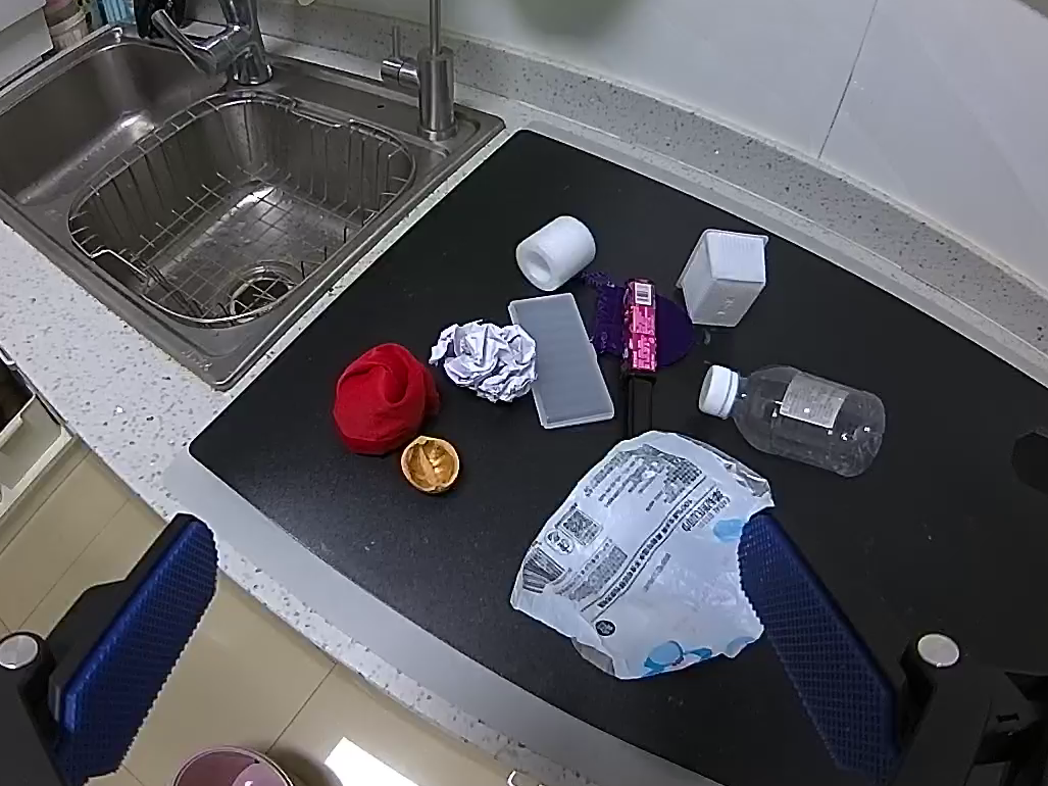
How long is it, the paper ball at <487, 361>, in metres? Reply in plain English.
Taking its longest dimension, the paper ball at <487, 361> measures about 0.068 m.
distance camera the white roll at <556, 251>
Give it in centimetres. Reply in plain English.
Relative to the camera, the white roll at <556, 251> sits at a depth of 45.4 cm.
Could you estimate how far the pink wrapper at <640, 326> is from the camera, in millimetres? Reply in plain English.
From where the picture was taken, the pink wrapper at <640, 326> is about 425 mm away.
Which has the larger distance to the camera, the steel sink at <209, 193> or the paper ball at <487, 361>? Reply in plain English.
Of the steel sink at <209, 193> and the paper ball at <487, 361>, the camera is farther from the steel sink.
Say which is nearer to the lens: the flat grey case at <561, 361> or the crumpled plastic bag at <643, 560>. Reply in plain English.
Of the flat grey case at <561, 361> and the crumpled plastic bag at <643, 560>, nearest the camera position is the crumpled plastic bag.
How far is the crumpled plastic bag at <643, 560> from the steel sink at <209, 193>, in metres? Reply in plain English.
Measured point to point, the crumpled plastic bag at <643, 560> and the steel sink at <209, 193> are 0.658 m apart.
